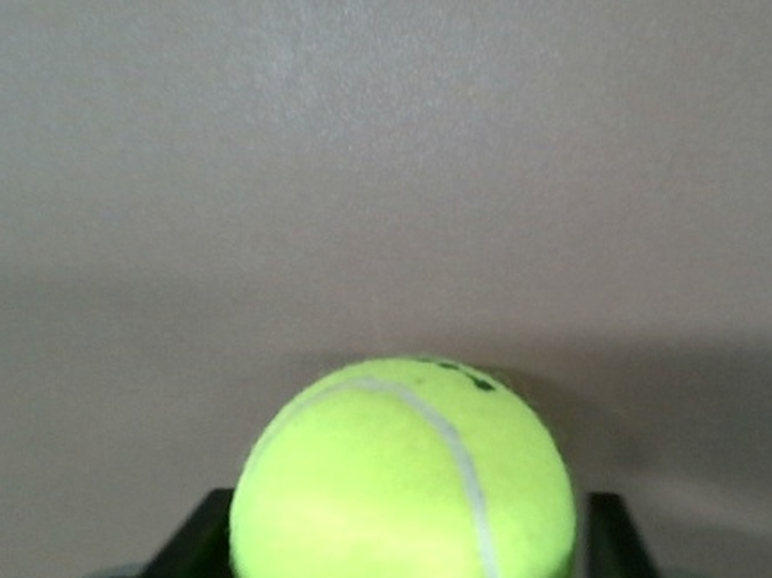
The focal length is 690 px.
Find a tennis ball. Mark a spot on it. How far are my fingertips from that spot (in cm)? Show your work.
Where the fingertips would meet: pixel (421, 516), depth ≈ 16.4 cm
Tennis ball: pixel (401, 513), depth ≈ 11.7 cm
Forward = object depth - fingertip depth = 11.7 - 16.4 = -4.7 cm
Right of the fingertips ≈ 0.0 cm
Down from the fingertips ≈ -1.8 cm
Straight-line distance = sqrt(forward^2 + right^2 + down^2) = sqrt((-4.7)^2 + 0.0^2 + (-1.8)^2) = 5.0 cm
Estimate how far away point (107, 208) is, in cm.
17.1
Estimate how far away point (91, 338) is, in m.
0.174
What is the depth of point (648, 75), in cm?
15.4
